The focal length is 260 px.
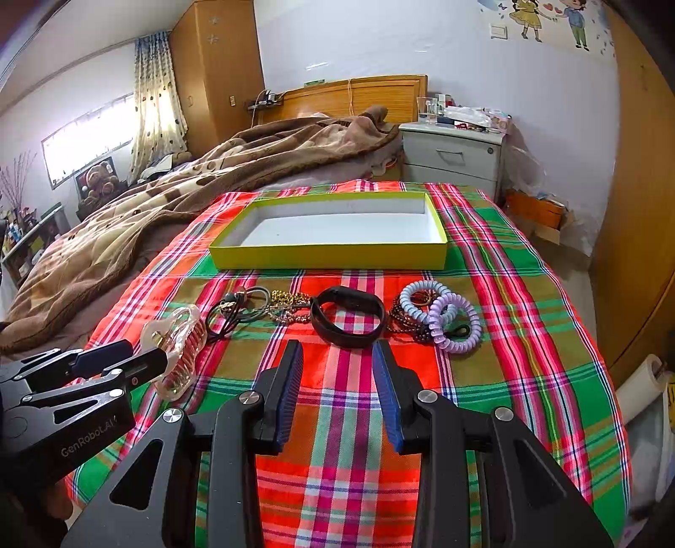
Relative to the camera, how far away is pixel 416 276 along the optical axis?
26.0 cm

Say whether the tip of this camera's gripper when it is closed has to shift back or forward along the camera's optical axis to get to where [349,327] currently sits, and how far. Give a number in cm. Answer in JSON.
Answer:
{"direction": "forward", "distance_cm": 9.2}

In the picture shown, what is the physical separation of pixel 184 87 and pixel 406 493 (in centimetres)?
281.6

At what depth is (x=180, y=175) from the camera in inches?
40.25

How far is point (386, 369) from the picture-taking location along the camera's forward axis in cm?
9.4

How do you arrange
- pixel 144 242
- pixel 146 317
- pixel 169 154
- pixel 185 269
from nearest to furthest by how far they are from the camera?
pixel 146 317
pixel 185 269
pixel 144 242
pixel 169 154

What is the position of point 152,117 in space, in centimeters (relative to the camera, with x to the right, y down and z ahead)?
(-175.9, -159.3, 164.2)

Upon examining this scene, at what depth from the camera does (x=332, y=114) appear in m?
1.423

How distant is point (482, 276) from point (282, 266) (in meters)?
0.223

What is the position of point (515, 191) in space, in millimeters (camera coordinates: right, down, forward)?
(795, -405, 898)

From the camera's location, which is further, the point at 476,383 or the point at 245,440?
the point at 476,383

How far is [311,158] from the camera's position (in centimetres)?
73.4

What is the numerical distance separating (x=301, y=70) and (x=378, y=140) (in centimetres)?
129.0

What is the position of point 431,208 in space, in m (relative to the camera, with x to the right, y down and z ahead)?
(0.128, -0.099, 0.321)

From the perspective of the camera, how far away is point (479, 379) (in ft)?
0.530

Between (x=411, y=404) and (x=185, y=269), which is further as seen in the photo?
(x=185, y=269)

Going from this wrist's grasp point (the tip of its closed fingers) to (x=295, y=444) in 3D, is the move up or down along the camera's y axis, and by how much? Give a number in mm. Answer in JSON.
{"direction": "down", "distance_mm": 67}

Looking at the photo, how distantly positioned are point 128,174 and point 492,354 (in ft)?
8.921

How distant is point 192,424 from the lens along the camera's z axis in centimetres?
6.7

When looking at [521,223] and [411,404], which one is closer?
[411,404]

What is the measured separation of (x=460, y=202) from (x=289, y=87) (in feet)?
6.402

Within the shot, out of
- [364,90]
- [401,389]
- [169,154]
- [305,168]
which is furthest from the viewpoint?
[169,154]

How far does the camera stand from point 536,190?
0.864 meters

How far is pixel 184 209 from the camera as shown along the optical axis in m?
0.571

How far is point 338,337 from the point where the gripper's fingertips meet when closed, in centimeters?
7.1

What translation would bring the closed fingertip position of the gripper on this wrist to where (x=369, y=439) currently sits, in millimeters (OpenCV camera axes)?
(20, 62, 13)

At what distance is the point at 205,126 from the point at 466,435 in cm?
240.9
